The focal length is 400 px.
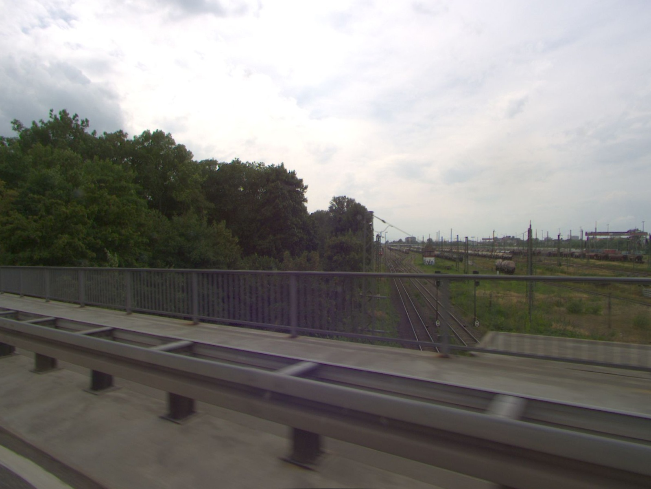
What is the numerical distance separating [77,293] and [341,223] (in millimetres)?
62414

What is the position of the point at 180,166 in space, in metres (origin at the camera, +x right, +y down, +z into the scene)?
(-17.19, -8.86, 47.64)

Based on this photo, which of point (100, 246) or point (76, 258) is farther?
point (100, 246)

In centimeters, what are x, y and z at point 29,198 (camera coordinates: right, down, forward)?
(-1989, -297, 2691)

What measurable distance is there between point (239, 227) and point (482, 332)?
1410 inches

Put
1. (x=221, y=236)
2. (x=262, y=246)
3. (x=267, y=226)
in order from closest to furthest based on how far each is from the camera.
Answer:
(x=221, y=236)
(x=262, y=246)
(x=267, y=226)

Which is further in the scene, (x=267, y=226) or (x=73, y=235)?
(x=267, y=226)

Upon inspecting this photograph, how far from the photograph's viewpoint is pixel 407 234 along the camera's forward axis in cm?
1694

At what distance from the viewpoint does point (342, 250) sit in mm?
41348

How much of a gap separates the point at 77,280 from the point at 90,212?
18546mm

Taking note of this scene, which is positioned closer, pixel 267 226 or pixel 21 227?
pixel 21 227

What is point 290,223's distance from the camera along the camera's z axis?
5489 centimetres

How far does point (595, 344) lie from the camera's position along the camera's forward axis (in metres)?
34.2

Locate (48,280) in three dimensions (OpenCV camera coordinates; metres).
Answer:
(-8.09, 0.99, 11.64)

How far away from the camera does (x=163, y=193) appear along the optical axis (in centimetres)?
5496

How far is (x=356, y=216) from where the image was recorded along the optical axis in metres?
71.2

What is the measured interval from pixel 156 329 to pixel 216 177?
186 feet

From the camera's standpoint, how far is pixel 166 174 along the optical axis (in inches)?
2025

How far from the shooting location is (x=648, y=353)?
1354 inches

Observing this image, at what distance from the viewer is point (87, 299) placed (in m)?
10.0

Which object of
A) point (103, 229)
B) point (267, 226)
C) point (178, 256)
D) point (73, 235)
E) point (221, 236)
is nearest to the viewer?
point (73, 235)

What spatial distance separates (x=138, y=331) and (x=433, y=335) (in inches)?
1591

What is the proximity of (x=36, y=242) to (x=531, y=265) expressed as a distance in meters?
56.9
